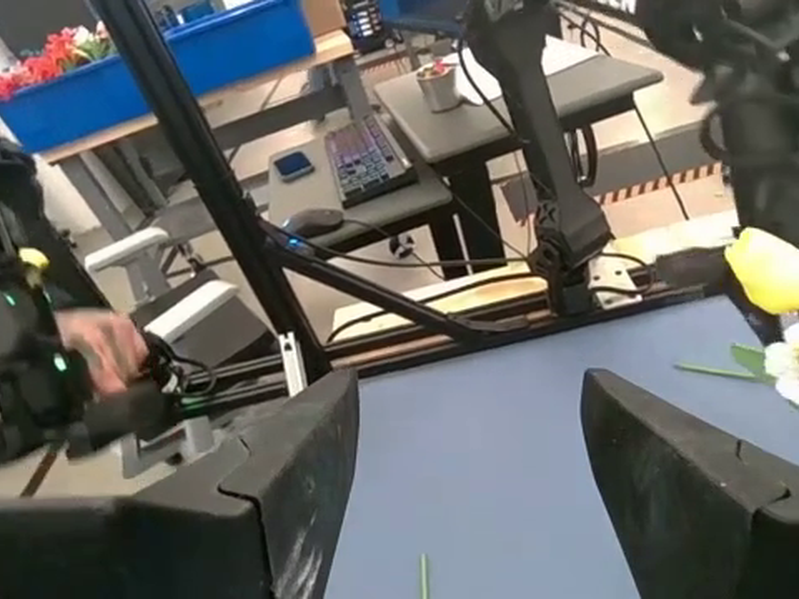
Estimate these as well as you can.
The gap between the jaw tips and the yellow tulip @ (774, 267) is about 21.9 centimetres.
